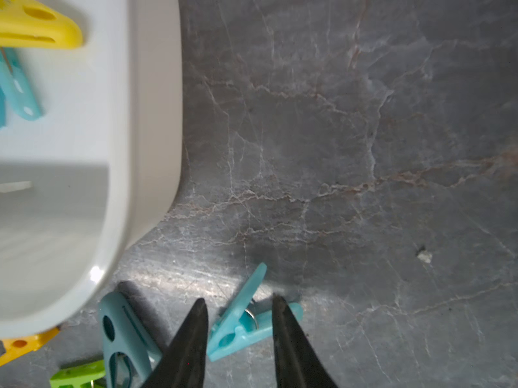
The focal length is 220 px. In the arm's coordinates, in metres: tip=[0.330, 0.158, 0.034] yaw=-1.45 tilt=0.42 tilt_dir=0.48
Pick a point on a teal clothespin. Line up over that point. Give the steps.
Teal clothespin: pixel (243, 322)
Going straight down, the gripper lands at: (243, 283)
Error right in the picture ~ 0.001 m
Error up in the picture ~ -0.017 m
Picture right, in the arm's axes = (cos(yaw), sin(yaw)) = (cos(-1.45), sin(-1.45)) = (0.121, -0.993)
Picture up, in the arm's axes = (-sin(yaw), cos(yaw)) = (0.993, 0.121)
Move = error right * picture right + error up * picture up = 0.001 * (0.121, -0.993) + (-0.017) * (0.993, 0.121) = (-0.017, -0.003) m
Goal = tip + move = (0.330, 0.158) + (-0.017, -0.003) = (0.313, 0.155) m
Distance to move = sqrt((-0.017)**2 + (-0.003)**2) = 0.017 m
Lined up before moving (within 0.02 m)? 0.017 < 0.02, so yes
